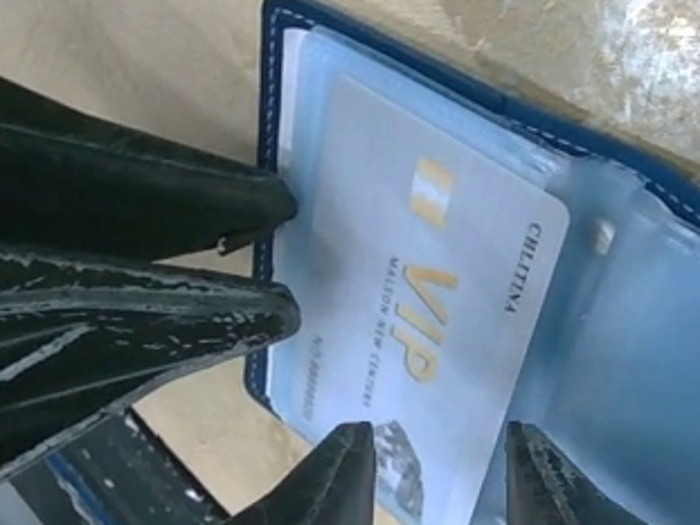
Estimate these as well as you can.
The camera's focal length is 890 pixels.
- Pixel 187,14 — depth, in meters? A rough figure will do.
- 0.21m
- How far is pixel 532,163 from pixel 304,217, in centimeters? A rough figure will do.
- 6cm
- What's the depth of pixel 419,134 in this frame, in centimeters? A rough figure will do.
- 15cm
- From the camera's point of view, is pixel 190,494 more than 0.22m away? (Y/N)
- Y
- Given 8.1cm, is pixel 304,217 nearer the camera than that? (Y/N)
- N
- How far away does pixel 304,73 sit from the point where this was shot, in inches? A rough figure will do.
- 7in
